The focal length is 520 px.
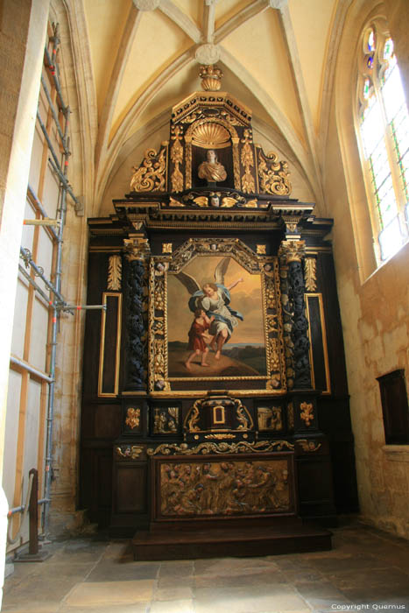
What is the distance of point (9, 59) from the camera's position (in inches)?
135

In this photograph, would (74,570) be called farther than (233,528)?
No

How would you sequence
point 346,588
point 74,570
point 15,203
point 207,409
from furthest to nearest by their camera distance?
point 207,409 > point 74,570 > point 346,588 > point 15,203

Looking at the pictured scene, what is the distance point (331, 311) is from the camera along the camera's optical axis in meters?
8.92

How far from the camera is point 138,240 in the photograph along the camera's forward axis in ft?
27.8

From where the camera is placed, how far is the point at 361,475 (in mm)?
7996

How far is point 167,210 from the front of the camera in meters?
8.66

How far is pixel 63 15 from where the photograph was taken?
26.3 feet

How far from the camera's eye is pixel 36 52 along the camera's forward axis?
143 inches

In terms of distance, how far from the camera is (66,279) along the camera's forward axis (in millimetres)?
8484

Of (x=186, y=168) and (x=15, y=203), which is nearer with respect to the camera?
(x=15, y=203)

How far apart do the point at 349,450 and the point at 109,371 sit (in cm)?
409

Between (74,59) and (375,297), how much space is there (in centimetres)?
613

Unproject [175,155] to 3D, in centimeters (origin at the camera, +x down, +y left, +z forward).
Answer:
(-274, 52, 933)

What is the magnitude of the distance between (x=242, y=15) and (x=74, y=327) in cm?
604

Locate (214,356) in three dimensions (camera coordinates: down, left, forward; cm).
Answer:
(81, -16, 833)

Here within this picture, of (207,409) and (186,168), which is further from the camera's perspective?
(186,168)

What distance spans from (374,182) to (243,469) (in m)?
4.75

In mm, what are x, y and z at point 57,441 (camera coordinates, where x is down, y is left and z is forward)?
(2044, 2223, 7781)

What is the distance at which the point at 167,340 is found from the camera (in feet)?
27.4

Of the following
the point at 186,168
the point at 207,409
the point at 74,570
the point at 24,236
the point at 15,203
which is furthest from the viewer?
the point at 186,168

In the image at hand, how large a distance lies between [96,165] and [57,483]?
18.0 ft

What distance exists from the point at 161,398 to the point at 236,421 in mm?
1216
